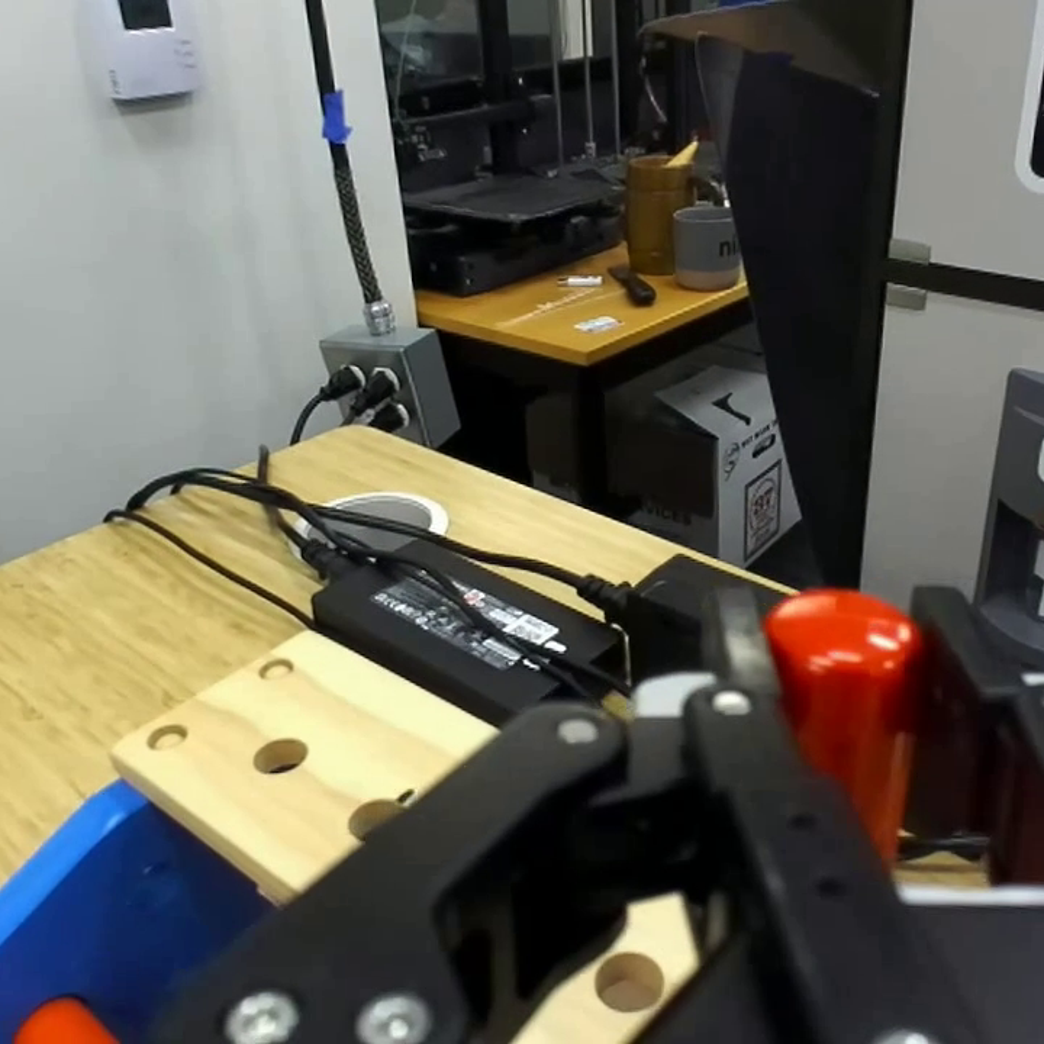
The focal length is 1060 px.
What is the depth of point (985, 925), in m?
0.09
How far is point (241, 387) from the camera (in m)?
1.15
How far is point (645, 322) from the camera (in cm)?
122.5
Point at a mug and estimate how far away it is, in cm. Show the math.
Pixel: (703, 222)
Edges: (706, 206), (706, 290)
Apparent size = 290 - 206 = 84 px
Actual size ≈ 10.0 cm
Distance from the camera = focal length · actual size / apparent size = 1060 · 10.0 / 84 = 126.2 cm
